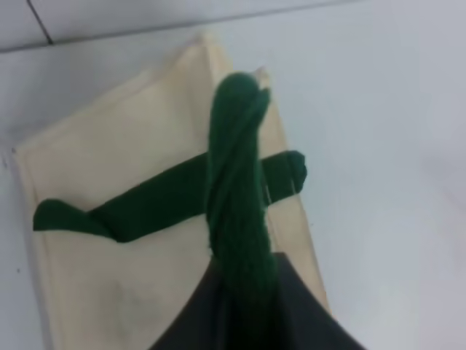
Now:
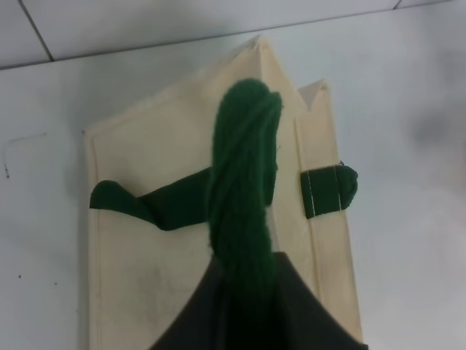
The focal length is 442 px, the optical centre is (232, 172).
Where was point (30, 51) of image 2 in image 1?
[28, 29]
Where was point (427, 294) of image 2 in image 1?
[444, 292]
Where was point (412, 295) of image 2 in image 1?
[429, 292]
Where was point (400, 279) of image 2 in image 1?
[416, 275]
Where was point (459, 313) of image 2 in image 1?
out of view
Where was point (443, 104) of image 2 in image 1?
out of view
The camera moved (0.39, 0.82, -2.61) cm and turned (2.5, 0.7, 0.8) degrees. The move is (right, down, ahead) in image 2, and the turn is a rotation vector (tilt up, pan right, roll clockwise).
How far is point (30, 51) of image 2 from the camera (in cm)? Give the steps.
In image 1: (28, 29)
Lens distortion: small
With the camera's turn undone = (28, 29) rotated by (-2.5, -0.7, -0.8) degrees = (22, 52)
Parallax in x = 22 − 30 = -8 px, too small to triangulate
Depth by eye ≈ 48.1 cm
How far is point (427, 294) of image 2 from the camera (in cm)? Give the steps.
In image 1: (444, 292)
Lens distortion: small
With the camera's turn undone = (444, 292) rotated by (-2.5, -0.7, -0.8) degrees = (442, 309)
Parallax in x = 442 − 427 = 15 px
Pixels from centre = 442 − 232 = 210 px
Depth = (focal length × move right − pixels from centre × move ahead) ÷ parallax = (442 × 0.39 − 210 × (-2.61)) ÷ 15 = (172.38 − (-548.1)) ÷ 15 = 720.48 ÷ 15 = 48.0 cm
